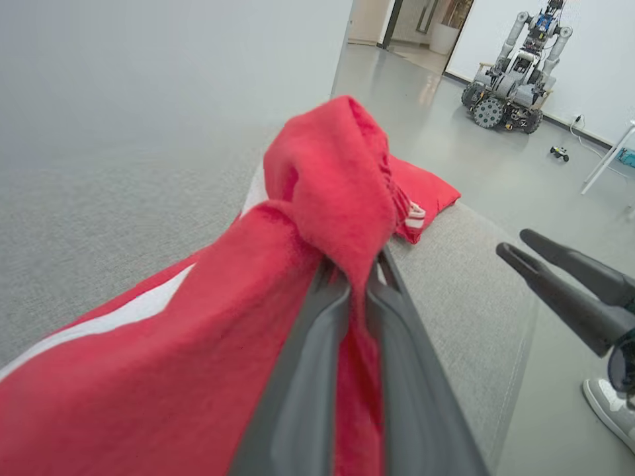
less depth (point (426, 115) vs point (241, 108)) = point (241, 108)
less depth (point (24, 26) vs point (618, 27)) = point (24, 26)
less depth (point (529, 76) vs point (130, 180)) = point (130, 180)
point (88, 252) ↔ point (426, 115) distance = 2.559 metres
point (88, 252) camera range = 0.255 metres
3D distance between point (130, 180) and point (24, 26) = 0.364 metres
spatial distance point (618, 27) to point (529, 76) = 1.065 metres
